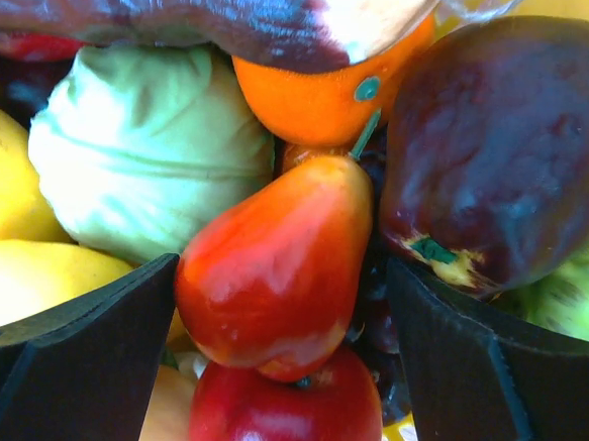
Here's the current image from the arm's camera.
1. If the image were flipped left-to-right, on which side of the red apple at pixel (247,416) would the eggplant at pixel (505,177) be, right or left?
Left
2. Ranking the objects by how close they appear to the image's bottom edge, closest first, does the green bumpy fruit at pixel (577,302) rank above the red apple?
No
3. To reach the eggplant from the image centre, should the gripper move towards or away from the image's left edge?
Away from
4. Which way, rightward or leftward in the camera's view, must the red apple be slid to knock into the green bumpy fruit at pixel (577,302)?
Rightward
